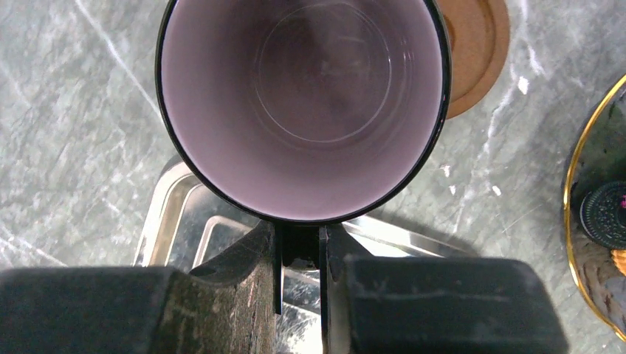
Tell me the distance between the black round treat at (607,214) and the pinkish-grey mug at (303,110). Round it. 0.21 m
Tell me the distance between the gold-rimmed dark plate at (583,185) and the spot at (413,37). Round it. 0.20 m
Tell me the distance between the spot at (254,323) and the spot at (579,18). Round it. 0.28 m
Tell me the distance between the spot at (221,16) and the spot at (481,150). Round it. 0.19 m
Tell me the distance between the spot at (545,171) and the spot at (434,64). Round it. 0.18 m
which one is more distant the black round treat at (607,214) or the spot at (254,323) the black round treat at (607,214)
